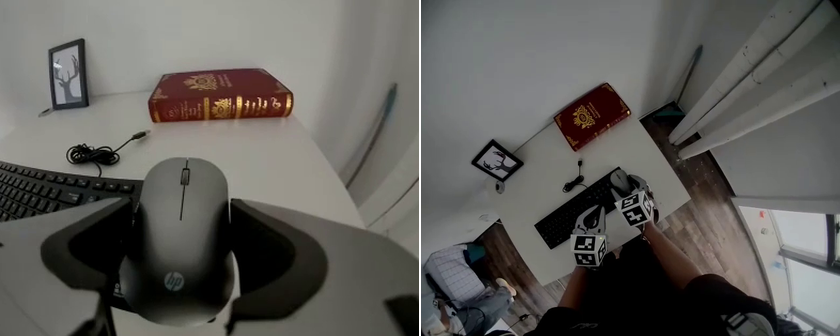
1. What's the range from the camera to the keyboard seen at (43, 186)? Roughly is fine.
6in
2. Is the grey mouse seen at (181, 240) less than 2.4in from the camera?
No
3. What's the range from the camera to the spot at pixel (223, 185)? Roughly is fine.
4in
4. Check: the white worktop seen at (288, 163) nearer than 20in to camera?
Yes
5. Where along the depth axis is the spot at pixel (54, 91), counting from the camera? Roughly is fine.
13in
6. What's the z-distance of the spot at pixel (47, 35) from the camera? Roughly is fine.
9in
